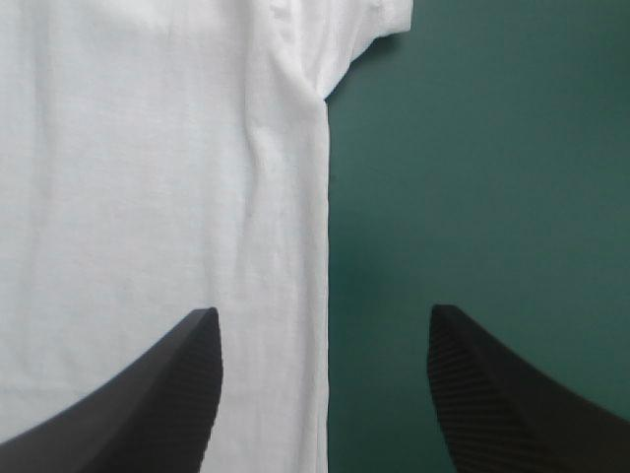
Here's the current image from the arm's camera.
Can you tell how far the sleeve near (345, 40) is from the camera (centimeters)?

~27.4 cm.

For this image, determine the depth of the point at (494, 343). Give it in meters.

~0.098 m.

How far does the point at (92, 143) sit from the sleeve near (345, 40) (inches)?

~5.9 in.

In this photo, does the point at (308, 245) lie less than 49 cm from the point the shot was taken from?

Yes.

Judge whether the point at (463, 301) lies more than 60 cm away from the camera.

No.

